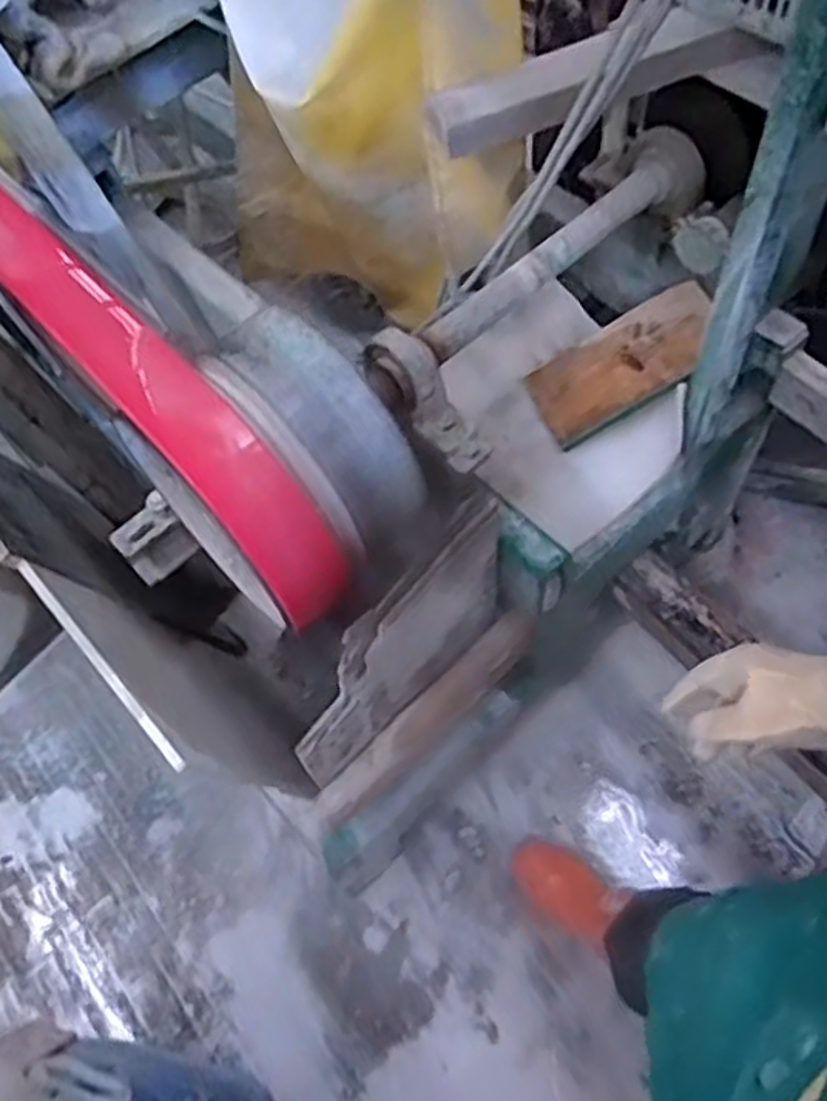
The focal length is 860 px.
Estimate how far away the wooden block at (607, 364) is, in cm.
109.2
